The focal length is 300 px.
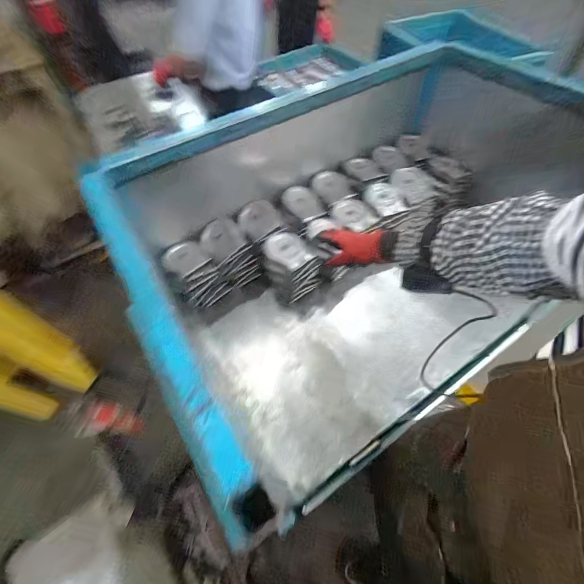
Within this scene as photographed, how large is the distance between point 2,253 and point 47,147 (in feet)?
2.296

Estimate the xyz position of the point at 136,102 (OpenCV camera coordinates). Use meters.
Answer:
(-0.732, -0.894, 1.426)

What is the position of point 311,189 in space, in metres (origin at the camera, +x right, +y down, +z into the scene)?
(0.056, -0.292, 0.863)

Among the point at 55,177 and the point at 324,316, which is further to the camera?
the point at 55,177

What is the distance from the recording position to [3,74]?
1.268 m

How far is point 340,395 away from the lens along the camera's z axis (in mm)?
705

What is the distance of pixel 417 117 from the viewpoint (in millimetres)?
995

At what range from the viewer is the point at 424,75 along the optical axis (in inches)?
32.35

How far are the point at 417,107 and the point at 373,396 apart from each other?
2.890ft

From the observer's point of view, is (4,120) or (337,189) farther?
(4,120)

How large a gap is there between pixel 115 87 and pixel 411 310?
1.596m

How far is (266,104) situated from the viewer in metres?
0.649

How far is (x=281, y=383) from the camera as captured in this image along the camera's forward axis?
27.93 inches

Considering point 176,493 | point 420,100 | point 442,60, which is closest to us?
point 176,493

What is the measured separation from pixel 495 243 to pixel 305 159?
0.954 meters

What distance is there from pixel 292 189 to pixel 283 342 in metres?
0.416

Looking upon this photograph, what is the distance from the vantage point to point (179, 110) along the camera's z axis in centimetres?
144.3

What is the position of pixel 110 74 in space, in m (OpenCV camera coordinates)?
(-1.217, -1.461, 2.035)

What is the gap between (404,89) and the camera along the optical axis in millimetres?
865

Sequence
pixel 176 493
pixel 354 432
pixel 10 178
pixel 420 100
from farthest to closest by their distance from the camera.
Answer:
pixel 10 178 > pixel 420 100 > pixel 354 432 > pixel 176 493

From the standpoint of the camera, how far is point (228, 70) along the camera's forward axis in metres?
1.161

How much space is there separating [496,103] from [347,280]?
2.588ft

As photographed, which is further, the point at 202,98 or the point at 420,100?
the point at 202,98
